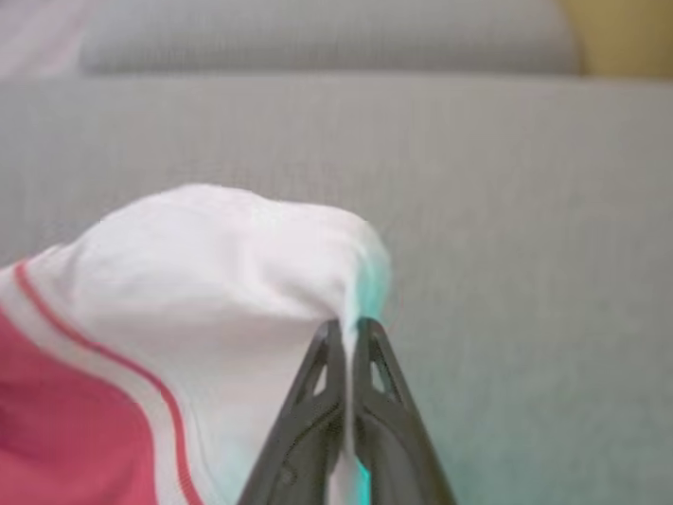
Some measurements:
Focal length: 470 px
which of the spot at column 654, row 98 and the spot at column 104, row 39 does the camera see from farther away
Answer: The spot at column 104, row 39
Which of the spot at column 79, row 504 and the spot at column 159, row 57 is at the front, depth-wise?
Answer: The spot at column 79, row 504
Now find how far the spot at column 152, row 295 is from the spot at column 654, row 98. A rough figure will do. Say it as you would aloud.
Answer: Thirty-three centimetres
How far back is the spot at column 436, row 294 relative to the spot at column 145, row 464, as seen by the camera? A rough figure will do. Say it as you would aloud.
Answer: Five centimetres
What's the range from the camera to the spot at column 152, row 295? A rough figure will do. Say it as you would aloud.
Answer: Fifteen centimetres
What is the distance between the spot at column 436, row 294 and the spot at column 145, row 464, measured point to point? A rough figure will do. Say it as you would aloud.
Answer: Twelve centimetres
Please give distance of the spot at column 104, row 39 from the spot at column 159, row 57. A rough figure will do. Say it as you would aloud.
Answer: Seven centimetres
